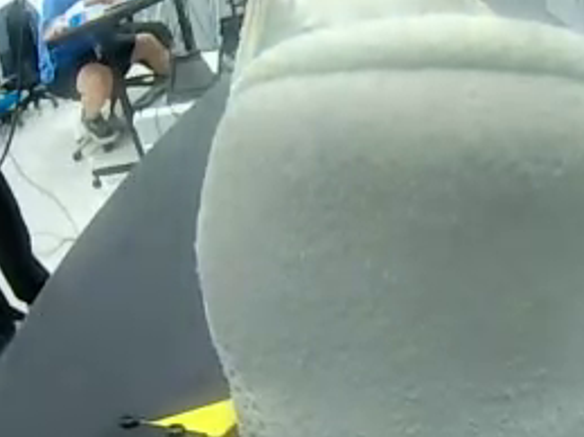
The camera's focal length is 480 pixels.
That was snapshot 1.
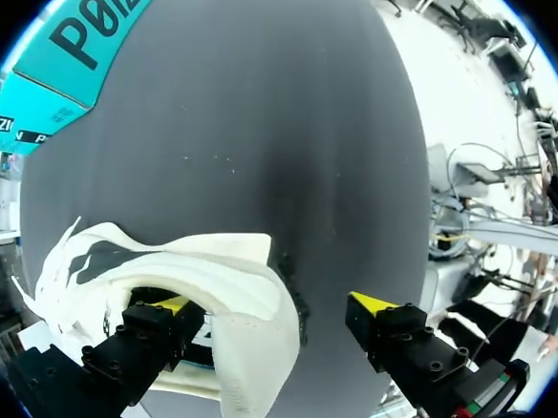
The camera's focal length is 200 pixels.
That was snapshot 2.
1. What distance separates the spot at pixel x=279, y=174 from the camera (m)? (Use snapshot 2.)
Roughly 0.16 meters
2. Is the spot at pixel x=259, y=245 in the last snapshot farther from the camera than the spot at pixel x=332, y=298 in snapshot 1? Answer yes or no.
Yes
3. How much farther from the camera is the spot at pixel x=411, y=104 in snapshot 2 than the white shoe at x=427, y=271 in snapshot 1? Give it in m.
0.11 meters
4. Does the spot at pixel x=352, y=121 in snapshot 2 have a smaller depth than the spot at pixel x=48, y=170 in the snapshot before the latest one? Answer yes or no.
Yes
